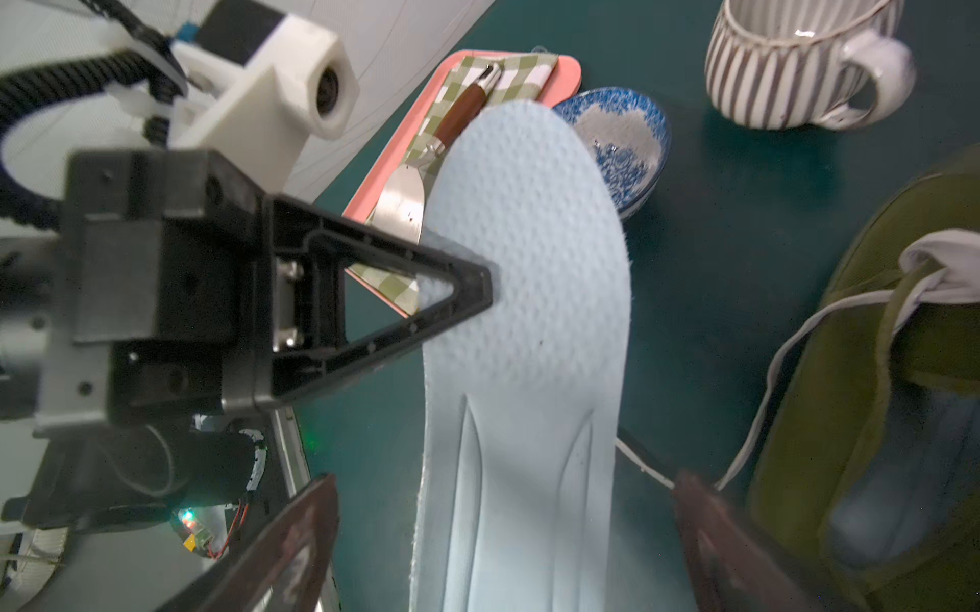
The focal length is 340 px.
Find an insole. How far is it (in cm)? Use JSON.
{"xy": [530, 317], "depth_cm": 12.9}
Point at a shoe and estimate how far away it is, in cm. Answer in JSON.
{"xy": [849, 424], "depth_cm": 16.1}
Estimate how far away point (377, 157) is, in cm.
50.0
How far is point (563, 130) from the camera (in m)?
0.131
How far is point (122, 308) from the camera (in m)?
0.080
